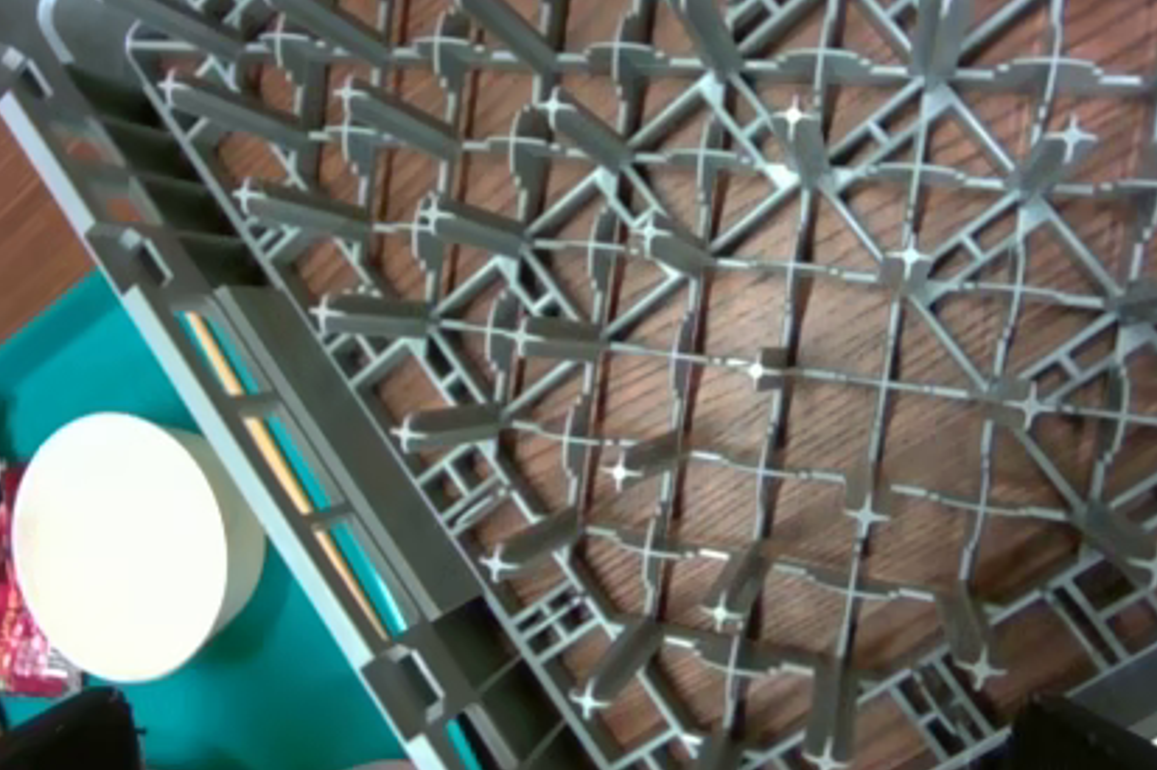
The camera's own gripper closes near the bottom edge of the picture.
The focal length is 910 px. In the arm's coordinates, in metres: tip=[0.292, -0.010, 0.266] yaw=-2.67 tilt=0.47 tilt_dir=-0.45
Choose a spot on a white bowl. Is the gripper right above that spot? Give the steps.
White bowl: pixel (116, 550)
Where the gripper would land: (773, 459)
Gap right in the image ~ -0.283 m
Gap up in the image ~ -0.049 m
Image right, in the arm's axes = (cos(yaw), sin(yaw)) = (cos(-2.67), sin(-2.67)) = (-0.891, -0.454)
Image up, in the arm's axes = (-sin(yaw), cos(yaw)) = (0.454, -0.891)
Move = gap right * image right + gap up * image up = -0.283 * (-0.891, -0.454) + (-0.049) * (0.454, -0.891) = (0.230, 0.172) m
New position = tip + move = (0.292, -0.010) + (0.230, 0.172) = (0.522, 0.162) m
Length of the move = sqrt(0.230**2 + 0.172**2) = 0.287 m
Lined up (within 0.02 m)? 0.287 >= 0.02, so no
